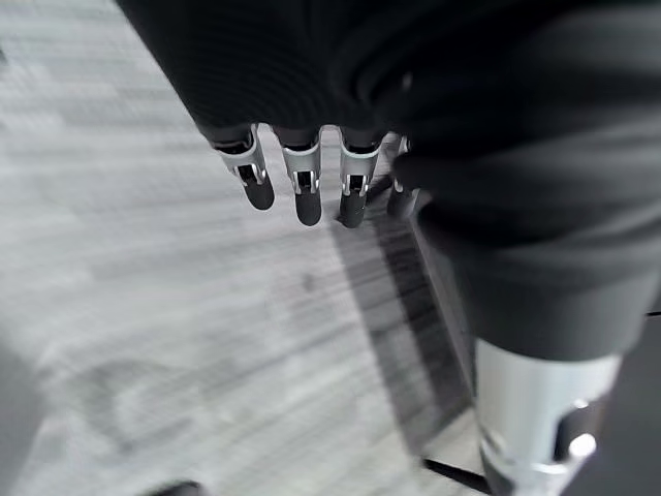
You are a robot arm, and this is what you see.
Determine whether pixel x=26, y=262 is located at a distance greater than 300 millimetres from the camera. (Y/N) Y
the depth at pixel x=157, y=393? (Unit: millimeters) 515
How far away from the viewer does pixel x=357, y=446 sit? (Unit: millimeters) 680
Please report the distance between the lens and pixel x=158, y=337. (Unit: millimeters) 532
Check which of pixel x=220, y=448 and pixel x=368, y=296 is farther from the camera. pixel x=368, y=296
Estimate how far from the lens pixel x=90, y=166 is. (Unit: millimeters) 546
